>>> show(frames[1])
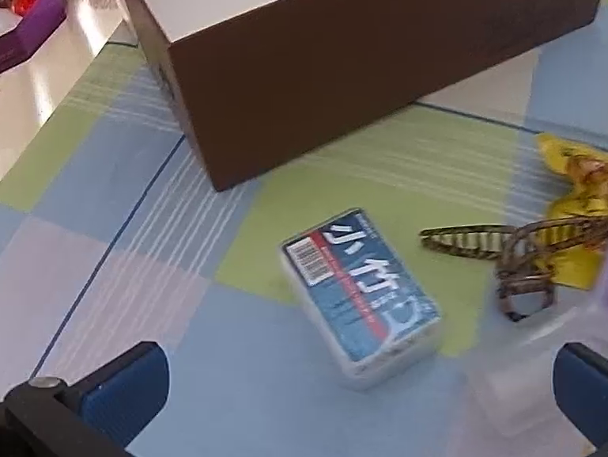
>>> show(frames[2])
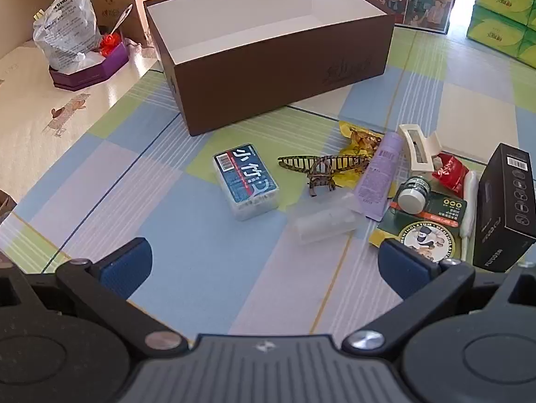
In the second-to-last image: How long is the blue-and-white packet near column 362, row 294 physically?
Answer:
Around 86 millimetres long.
